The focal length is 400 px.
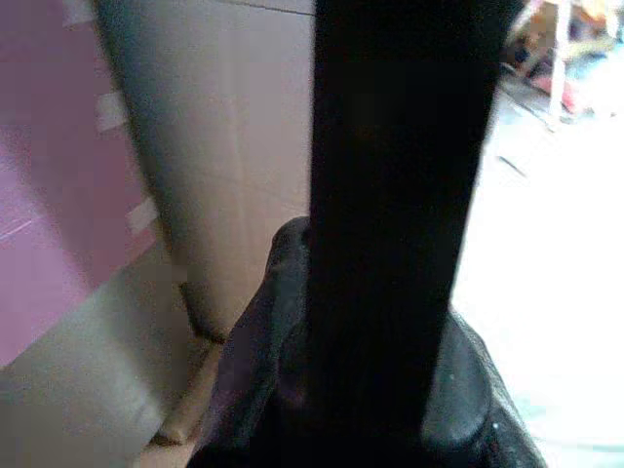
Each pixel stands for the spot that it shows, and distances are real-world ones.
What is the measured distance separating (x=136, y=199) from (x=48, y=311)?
16.3 cm

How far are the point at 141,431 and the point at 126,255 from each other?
36.0 centimetres

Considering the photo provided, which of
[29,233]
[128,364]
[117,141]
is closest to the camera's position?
[29,233]

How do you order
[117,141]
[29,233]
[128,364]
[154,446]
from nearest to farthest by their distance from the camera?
[29,233]
[117,141]
[128,364]
[154,446]

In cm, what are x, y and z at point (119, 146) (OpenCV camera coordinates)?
(-22.8, -10.2, 46.4)

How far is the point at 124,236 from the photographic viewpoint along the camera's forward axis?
504 mm

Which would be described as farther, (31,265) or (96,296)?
(96,296)

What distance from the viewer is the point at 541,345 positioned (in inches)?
38.29

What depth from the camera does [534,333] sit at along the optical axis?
0.996 metres

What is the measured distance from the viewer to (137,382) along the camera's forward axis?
637 millimetres

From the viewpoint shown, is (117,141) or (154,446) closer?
(117,141)

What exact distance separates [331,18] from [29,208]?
1.421 feet

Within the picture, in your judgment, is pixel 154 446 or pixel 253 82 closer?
pixel 253 82

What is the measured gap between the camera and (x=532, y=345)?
97.2 cm

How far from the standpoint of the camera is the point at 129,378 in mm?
612

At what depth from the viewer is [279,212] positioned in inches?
22.99

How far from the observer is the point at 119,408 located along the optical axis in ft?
1.998

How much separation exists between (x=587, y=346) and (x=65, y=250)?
1122 mm

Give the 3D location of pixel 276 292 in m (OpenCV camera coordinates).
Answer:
(-0.007, 0.010, 0.072)

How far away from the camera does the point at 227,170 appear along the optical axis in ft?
1.925

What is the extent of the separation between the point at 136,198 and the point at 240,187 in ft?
0.482

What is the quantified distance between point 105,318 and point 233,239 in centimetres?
23.1

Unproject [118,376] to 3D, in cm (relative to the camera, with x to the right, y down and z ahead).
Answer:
(-28.8, 21.1, 58.5)
